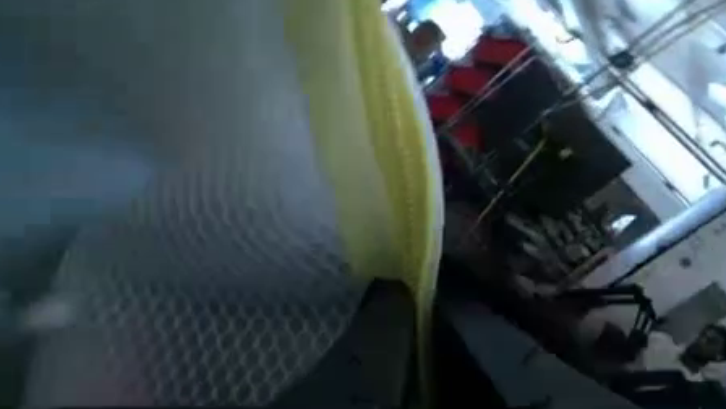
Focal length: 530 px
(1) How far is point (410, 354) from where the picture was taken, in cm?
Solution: It's about 7.5 cm away.
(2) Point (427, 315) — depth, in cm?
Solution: The depth is 9.0 cm.
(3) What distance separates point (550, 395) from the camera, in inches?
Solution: It's about 2.4 in away.
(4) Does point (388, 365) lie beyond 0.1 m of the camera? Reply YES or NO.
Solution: NO.
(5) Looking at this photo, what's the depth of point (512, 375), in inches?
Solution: Roughly 2.5 in from the viewpoint.
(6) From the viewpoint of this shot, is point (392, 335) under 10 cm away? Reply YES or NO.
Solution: YES.
